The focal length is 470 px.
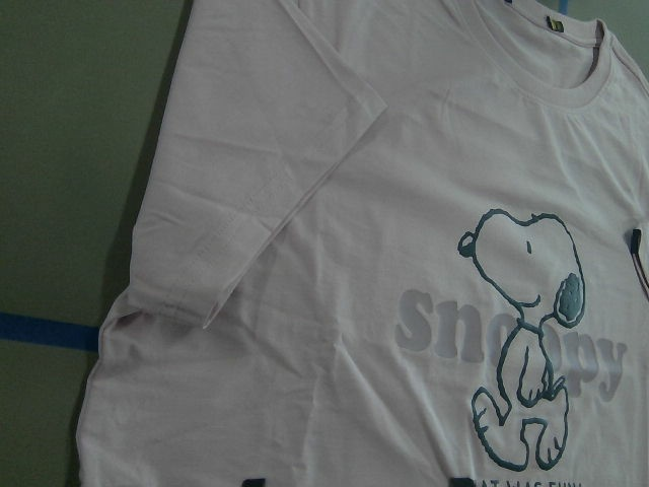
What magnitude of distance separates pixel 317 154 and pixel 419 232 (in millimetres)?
78

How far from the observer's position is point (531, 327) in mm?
316

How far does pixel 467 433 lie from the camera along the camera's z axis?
0.907 feet

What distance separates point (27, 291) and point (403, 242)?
19.0 centimetres

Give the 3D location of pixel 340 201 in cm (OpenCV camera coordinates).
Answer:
(0.8, -2.5, 26.4)

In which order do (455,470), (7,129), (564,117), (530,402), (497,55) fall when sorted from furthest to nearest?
(564,117) → (497,55) → (530,402) → (455,470) → (7,129)

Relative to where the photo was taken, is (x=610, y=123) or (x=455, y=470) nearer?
(x=455, y=470)

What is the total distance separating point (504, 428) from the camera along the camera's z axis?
11.44 inches

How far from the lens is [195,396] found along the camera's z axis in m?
0.213

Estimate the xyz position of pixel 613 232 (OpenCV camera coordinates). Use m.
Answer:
(0.228, -0.011, 0.373)

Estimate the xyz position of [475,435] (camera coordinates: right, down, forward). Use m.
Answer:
(0.089, 0.112, 0.279)

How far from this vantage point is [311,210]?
0.255m

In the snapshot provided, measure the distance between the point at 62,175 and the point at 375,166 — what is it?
16.3cm

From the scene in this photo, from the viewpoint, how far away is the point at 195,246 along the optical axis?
0.730 ft

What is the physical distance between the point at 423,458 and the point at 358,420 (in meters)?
0.047

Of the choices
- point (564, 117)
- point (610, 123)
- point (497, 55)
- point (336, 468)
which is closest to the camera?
point (336, 468)

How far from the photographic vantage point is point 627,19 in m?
0.437

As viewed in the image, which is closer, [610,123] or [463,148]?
[463,148]

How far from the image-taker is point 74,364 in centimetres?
19.4

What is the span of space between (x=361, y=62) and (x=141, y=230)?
0.166 m

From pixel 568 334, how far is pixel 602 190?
126mm

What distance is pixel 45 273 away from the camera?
0.195 meters
